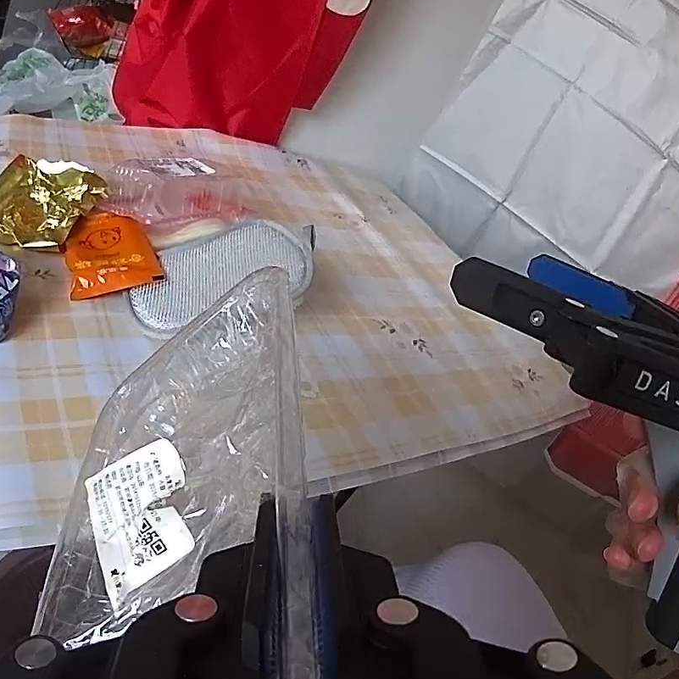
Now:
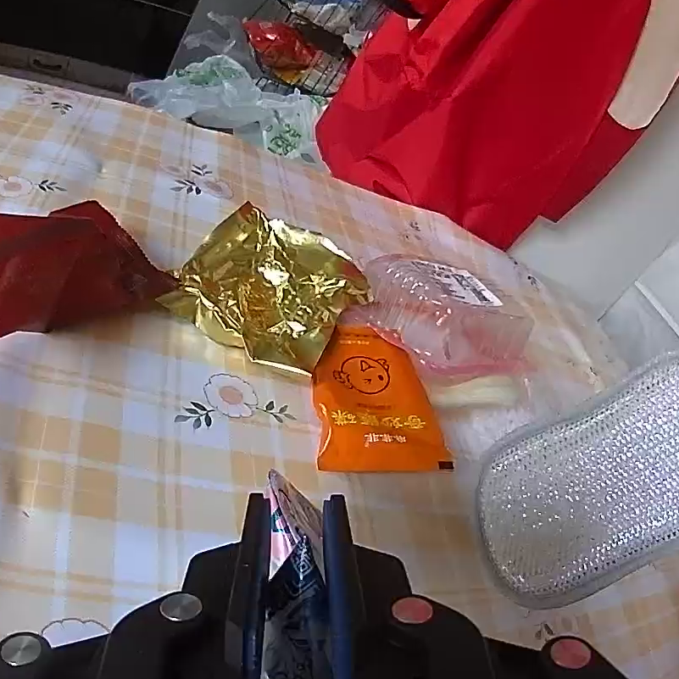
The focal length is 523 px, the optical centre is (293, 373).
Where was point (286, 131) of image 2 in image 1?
[95, 100]
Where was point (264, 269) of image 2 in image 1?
[33, 194]
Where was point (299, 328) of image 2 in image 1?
[56, 222]
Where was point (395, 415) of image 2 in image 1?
[122, 257]
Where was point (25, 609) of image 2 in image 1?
out of view
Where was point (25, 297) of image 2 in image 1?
out of view
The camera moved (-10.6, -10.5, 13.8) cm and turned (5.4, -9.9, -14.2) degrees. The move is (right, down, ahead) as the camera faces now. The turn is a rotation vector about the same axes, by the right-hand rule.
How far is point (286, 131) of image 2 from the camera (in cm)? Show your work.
Same point in image 1: (95, 100)
Lens distortion: too large to triangulate
Depth ≈ 105.5 cm
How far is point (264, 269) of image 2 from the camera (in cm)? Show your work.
Same point in image 1: (33, 194)
Lens distortion: too large to triangulate
Depth ≈ 33.8 cm
